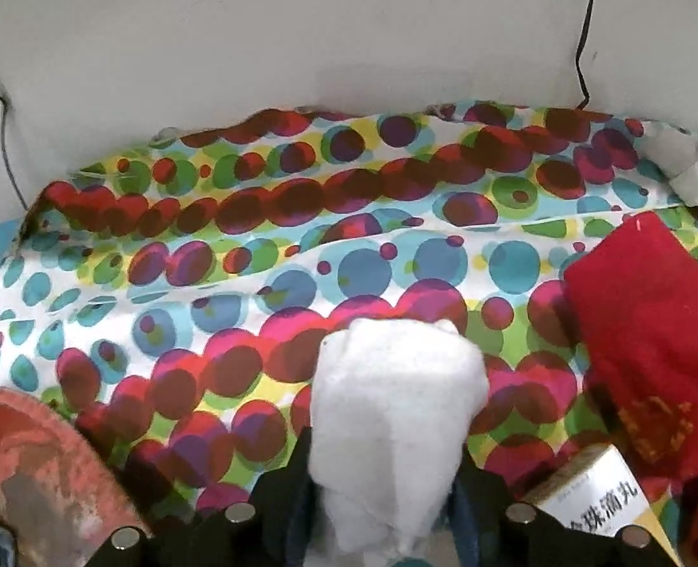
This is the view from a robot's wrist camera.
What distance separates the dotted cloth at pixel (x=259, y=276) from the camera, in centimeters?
The camera is 18.8 cm from the dotted cloth at pixel (x=259, y=276).
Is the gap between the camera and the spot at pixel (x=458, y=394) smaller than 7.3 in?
Yes.
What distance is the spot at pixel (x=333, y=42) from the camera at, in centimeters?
Looks like 18.5 cm.
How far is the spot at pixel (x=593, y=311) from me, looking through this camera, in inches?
That's 4.8 in.
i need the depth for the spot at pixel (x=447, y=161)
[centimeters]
Roughly 20.7 cm from the viewpoint.
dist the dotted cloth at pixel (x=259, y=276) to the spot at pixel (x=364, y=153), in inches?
3.7 in or so.
